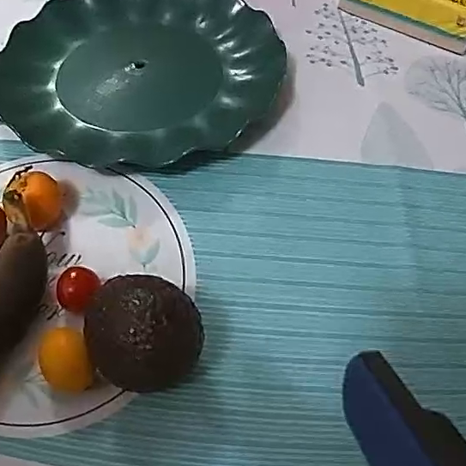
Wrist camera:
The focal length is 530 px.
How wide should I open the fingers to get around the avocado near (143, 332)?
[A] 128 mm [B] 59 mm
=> B
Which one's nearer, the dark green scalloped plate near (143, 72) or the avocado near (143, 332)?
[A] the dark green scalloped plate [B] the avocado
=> B
